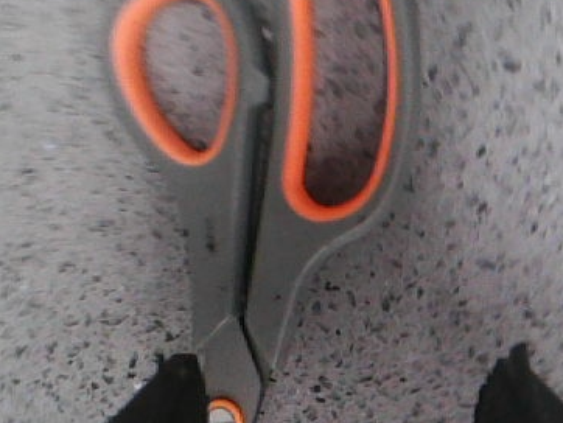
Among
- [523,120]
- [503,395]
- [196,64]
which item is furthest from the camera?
[196,64]

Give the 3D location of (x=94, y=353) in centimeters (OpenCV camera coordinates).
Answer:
(-4.9, 3.8, 21.0)

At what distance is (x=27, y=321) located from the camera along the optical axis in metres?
0.215

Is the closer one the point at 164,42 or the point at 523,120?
the point at 523,120

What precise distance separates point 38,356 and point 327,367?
8.0 centimetres

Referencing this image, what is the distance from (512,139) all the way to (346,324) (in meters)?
0.061

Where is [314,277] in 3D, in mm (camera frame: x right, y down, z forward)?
(8, 17, 192)

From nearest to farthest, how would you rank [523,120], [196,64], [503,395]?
[503,395] → [523,120] → [196,64]

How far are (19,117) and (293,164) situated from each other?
0.079m

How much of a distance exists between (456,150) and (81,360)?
0.114 meters

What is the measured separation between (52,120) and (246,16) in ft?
0.204

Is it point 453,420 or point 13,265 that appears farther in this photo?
point 13,265

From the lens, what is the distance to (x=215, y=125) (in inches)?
7.73

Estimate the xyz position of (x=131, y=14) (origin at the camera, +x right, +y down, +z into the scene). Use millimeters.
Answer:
(-37, -49, 192)

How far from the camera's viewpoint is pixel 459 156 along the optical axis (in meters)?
0.179

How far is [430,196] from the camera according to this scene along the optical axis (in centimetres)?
18.2

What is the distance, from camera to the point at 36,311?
21.4 cm

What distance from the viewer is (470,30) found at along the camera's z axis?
0.176m

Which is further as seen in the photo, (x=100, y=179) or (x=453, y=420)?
(x=100, y=179)

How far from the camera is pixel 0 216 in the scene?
215mm

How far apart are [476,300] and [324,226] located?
41mm

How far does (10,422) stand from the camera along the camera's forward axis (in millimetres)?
219

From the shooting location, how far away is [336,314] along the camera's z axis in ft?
0.627
